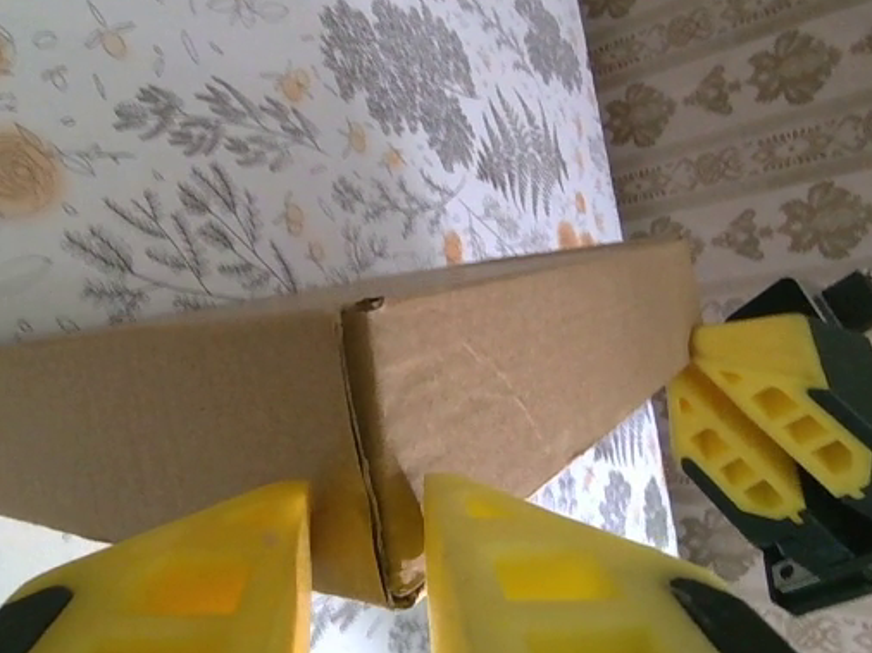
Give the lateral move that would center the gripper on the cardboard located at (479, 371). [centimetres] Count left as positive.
-1.9

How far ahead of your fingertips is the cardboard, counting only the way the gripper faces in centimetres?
2.4

